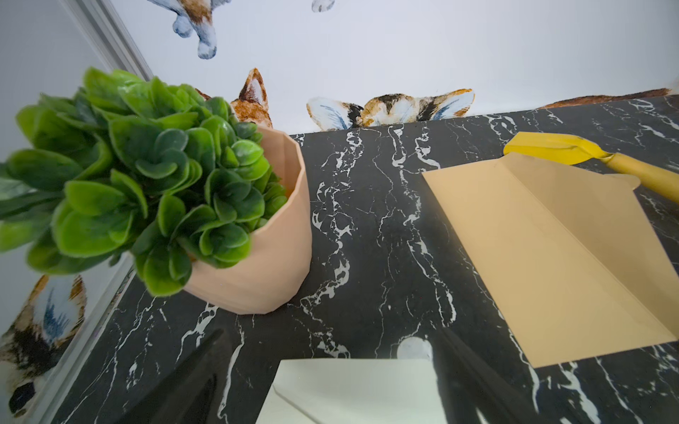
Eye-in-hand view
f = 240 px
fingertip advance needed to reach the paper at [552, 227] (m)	0.152
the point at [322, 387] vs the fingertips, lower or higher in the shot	lower
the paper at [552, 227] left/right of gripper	right
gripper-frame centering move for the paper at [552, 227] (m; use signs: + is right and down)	[0.233, 0.043]
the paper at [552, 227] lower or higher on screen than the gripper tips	higher
